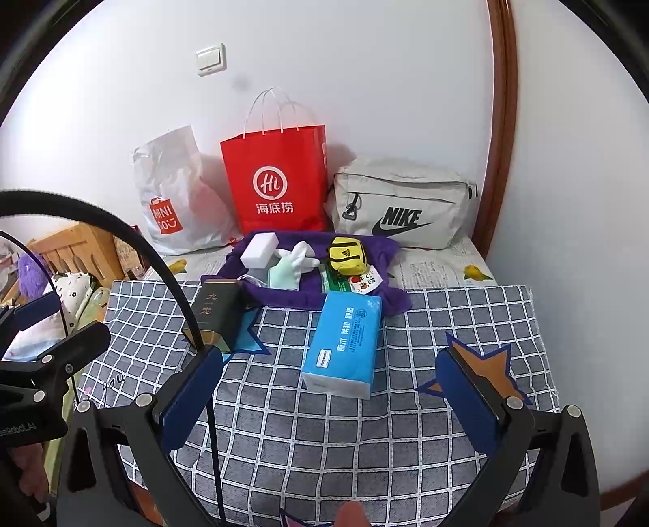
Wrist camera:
Input: When the blue tissue pack is moved to the purple cloth located at [381, 249], is the motion up or down in the image? Return JSON.
Output: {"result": "up"}
Input: Toward the purple cloth located at [381, 249]: must the white sponge shift left or right in the frame? Return JSON.
Output: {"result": "right"}
Input: Look at the white sponge. Is the blue tissue pack closer to the camera than that, or farther? Return JSON.
Output: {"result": "closer"}
Input: What should the robot do to move the yellow pouch located at [348, 258] to where the white sponge located at [262, 246] is? Give the distances along the camera's left/right, up/down and forward/back. Measure in centimetres. A rough figure will do. Use signs: + is right and down and forward. Return JSON.
Output: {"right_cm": -17, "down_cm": -3, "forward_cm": 0}
Input: Would carrying the purple cloth located at [381, 249] to the blue tissue pack move it farther from the camera or closer to the camera? Return JSON.
Output: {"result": "closer"}
Input: Is the yellow pouch narrow enough for a 10cm grip? Return JSON.
Output: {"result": true}
Input: width of the blue tissue pack more than 6cm? Return JSON.
Output: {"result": true}
